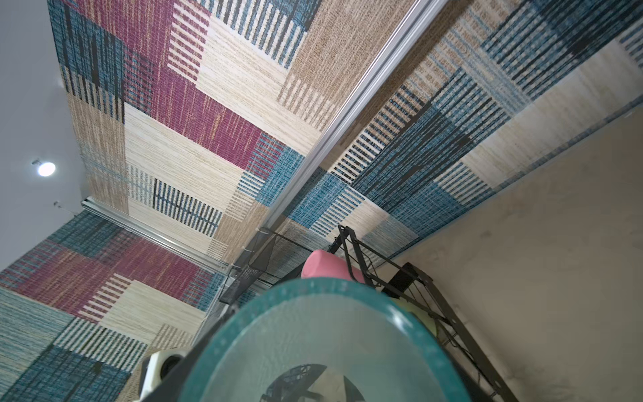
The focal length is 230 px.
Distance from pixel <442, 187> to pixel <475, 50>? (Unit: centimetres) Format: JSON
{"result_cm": 27}
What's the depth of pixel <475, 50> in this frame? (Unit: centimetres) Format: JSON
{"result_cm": 38}
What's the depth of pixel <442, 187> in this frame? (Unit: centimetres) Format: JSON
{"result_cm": 55}
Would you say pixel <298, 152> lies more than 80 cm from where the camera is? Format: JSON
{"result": false}
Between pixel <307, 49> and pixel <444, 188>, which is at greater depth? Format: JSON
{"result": "pixel <444, 188>"}
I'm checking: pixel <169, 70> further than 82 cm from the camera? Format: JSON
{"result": false}
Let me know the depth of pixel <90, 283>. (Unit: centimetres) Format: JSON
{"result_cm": 71}
